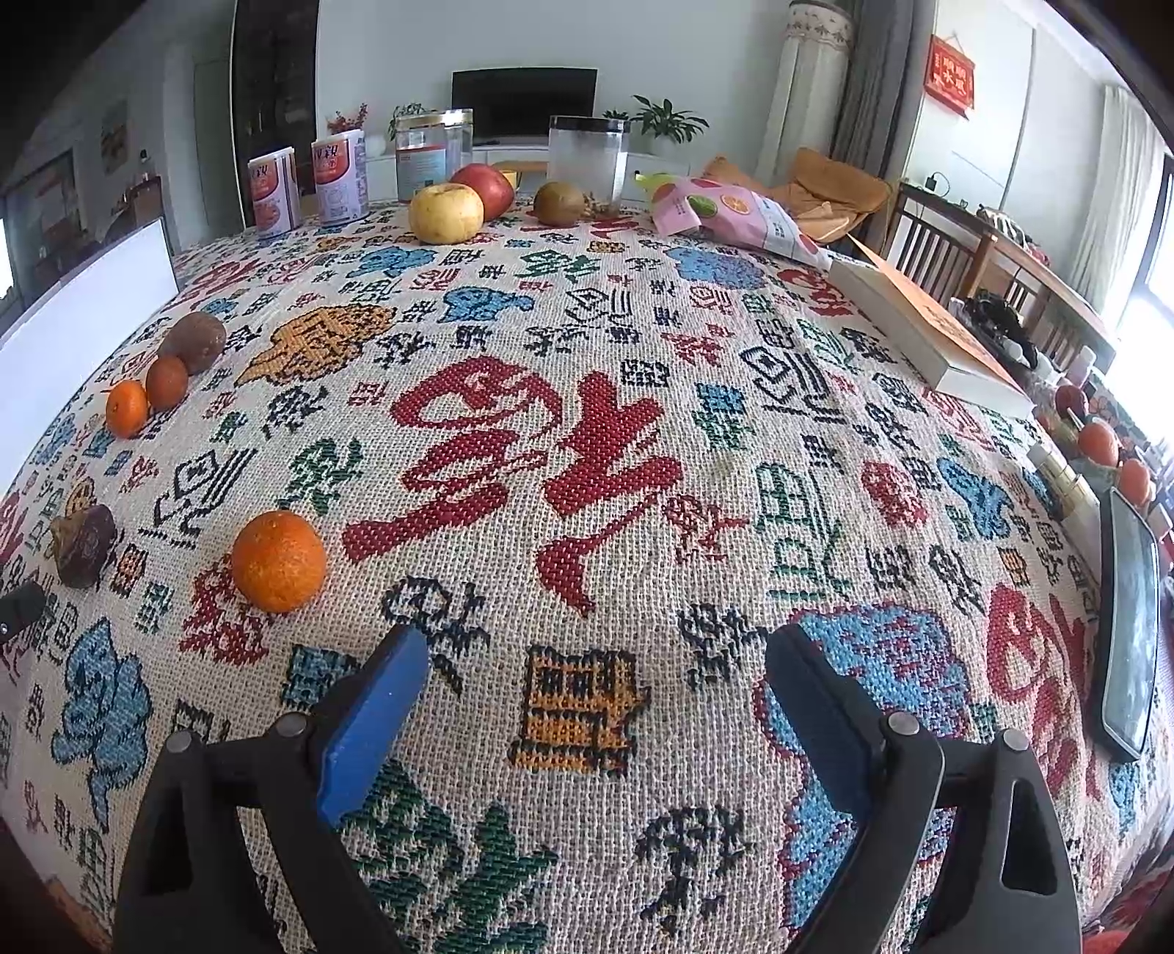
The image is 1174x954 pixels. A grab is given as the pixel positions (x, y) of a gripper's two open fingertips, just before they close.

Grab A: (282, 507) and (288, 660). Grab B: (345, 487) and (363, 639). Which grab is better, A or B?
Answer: A

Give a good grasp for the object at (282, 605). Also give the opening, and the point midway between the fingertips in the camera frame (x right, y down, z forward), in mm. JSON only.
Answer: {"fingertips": [[229, 630], [345, 521]], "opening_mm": 55, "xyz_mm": [-96, 22, 117]}

